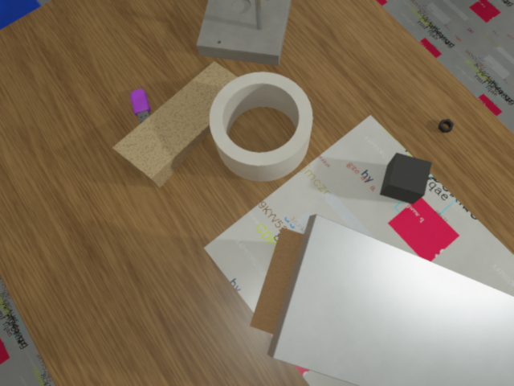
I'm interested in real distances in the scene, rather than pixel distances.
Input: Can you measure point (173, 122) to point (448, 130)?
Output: 29.5 cm.
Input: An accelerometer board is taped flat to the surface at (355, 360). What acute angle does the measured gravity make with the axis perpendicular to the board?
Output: 21 deg.
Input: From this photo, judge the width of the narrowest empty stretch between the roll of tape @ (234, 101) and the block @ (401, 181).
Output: 8.5 cm.
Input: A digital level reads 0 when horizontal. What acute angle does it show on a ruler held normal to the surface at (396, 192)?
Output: 0 deg.
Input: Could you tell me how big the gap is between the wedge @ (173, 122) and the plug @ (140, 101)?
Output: 0.6 cm.
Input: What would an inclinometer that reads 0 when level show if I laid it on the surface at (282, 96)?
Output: 90 deg.
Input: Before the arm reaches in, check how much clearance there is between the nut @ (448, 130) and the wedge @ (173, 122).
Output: 21.2 cm.
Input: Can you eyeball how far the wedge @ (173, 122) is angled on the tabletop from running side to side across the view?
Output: 51 deg.
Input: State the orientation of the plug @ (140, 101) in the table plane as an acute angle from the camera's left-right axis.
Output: 72 deg.
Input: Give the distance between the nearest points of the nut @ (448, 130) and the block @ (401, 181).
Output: 5.5 cm.
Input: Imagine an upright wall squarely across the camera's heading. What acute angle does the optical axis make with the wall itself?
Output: 17 deg.
